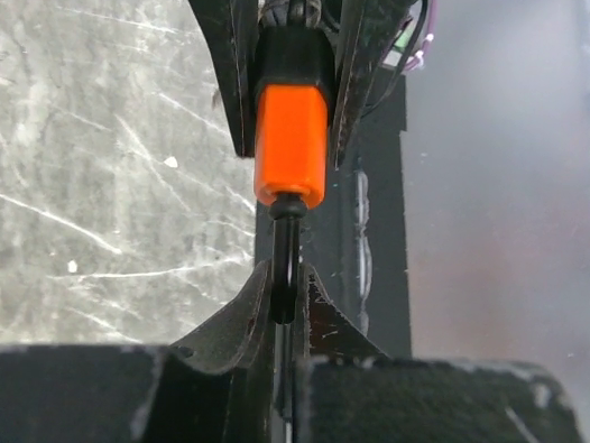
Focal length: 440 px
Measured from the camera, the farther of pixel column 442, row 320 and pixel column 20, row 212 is pixel column 442, row 320.
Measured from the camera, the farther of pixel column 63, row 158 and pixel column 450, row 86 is pixel column 450, row 86.
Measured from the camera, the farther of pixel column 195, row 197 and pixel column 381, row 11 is pixel column 195, row 197.
